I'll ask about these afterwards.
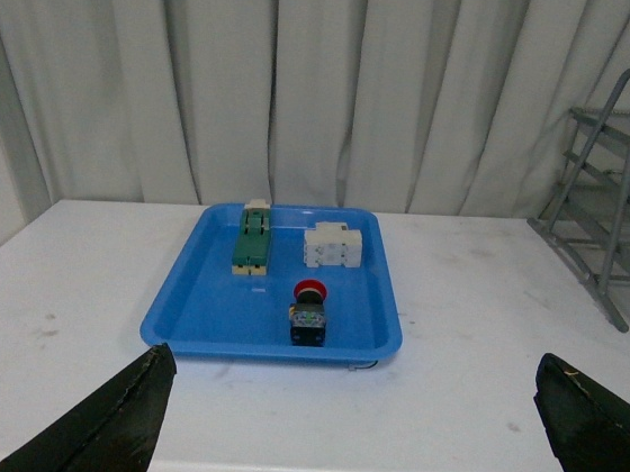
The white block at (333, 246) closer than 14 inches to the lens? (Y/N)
N.
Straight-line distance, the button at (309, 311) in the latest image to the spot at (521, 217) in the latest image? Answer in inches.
18.2 inches.
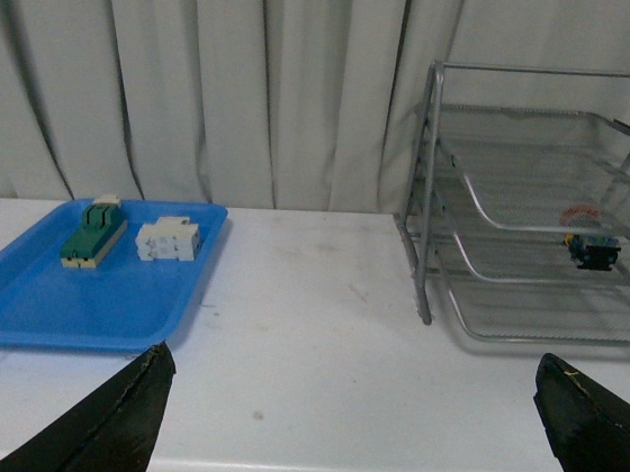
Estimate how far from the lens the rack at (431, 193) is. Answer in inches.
20.9 inches.
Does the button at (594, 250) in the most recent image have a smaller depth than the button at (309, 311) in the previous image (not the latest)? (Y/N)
N.
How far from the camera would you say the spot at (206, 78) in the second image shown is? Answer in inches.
24.8 inches.
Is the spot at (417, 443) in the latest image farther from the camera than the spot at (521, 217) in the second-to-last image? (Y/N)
N.
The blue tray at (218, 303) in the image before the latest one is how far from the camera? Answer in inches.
20.9 inches.
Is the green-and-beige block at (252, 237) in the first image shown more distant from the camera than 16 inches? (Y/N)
Y.
